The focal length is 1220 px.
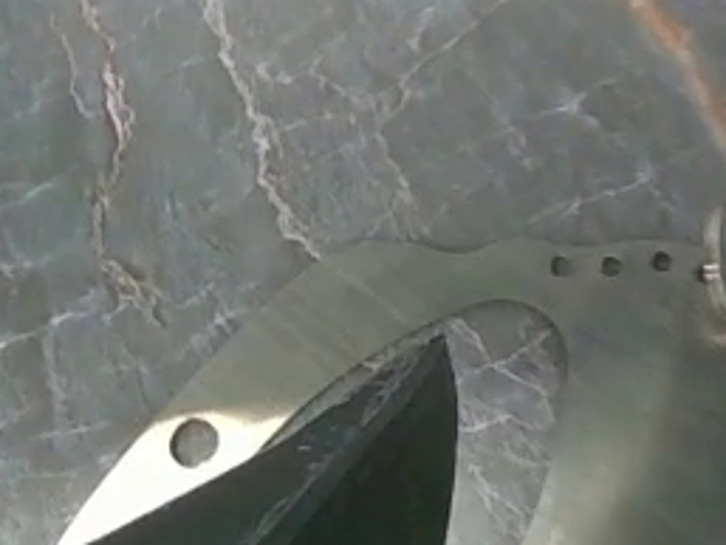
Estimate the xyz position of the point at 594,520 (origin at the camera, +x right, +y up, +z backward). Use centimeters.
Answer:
(4.2, -4.5, -22.1)

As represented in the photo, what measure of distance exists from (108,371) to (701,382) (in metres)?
0.111

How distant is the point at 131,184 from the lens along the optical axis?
257 mm

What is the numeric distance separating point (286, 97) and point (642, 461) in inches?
4.01

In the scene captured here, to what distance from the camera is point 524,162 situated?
0.794 feet

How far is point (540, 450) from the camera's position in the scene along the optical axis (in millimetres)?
227

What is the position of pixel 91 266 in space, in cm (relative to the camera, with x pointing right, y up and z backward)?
(-4.9, 0.1, -25.4)

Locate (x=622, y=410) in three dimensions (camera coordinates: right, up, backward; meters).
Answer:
(0.048, -0.026, -0.225)

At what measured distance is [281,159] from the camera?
0.252m

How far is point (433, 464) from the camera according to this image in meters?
0.136

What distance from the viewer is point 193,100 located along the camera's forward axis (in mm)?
260

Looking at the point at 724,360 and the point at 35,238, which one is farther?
the point at 35,238

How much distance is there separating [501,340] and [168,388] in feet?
0.205

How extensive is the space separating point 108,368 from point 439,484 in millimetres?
119

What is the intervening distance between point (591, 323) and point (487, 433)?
28 mm

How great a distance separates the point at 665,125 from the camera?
238mm

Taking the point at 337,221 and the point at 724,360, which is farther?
the point at 337,221

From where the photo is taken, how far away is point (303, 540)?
92 millimetres

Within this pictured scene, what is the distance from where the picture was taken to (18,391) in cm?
25.0
